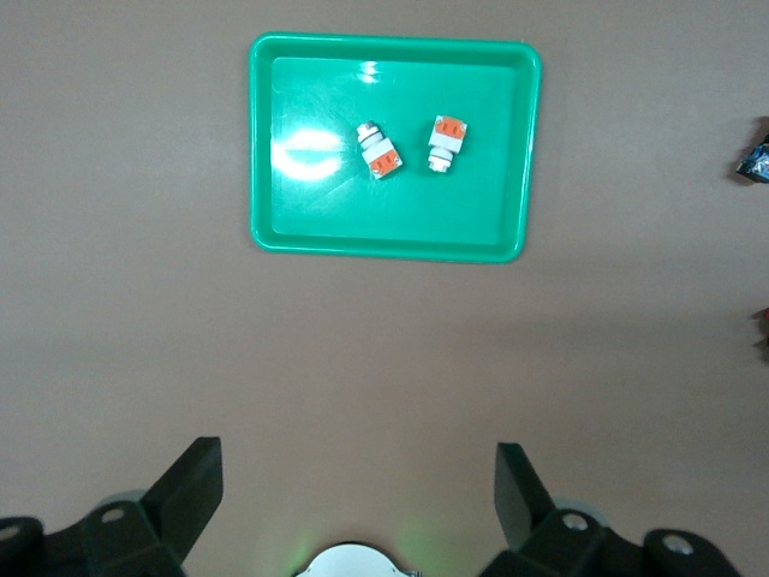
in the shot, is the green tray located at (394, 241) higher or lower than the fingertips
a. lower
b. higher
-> b
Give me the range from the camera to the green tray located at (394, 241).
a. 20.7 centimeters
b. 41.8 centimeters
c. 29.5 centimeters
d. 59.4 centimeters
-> d
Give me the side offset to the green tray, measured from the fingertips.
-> 1.8 centimeters right
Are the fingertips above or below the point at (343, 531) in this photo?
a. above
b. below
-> a
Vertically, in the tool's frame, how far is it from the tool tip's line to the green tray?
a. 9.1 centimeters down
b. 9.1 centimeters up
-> b
